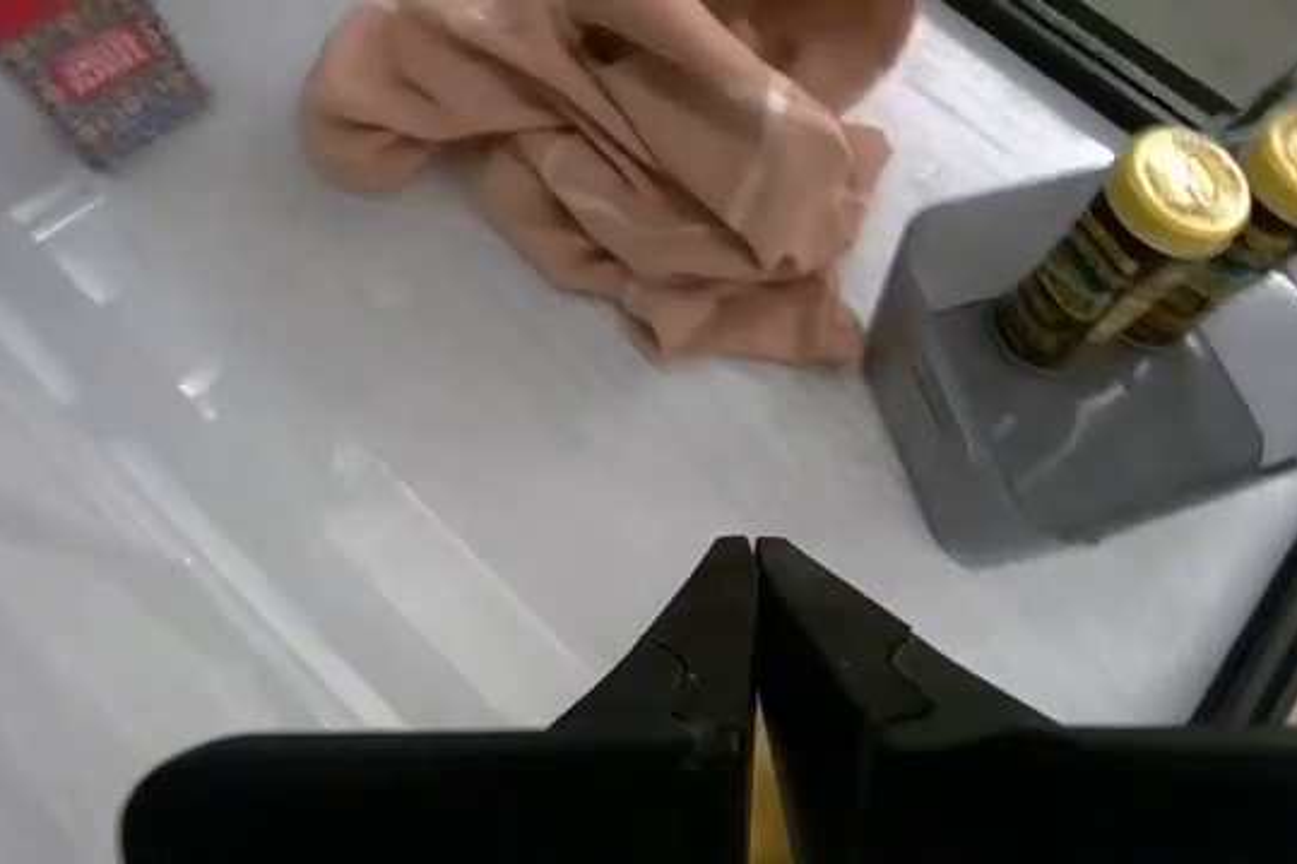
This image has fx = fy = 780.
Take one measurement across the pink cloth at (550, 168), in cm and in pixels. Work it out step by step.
Real size ≈ 26.5 cm
Edge pixels: (312, 159), (875, 181)
Size in pixels = √((875 - 312)² + (181 - 159)²) = 563 px
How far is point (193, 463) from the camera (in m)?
0.319
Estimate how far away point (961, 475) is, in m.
0.302
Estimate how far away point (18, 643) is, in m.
0.288
